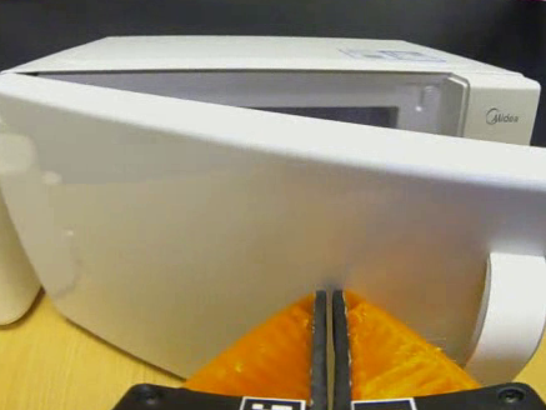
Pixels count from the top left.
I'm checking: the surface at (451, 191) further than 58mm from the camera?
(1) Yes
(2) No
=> (1)
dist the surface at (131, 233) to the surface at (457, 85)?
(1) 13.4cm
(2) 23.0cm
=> (2)
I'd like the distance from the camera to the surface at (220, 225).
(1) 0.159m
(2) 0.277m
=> (1)
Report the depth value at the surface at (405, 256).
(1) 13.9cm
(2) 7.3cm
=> (1)
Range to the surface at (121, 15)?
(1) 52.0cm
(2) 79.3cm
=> (1)
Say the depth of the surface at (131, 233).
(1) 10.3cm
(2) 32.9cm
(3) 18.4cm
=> (3)
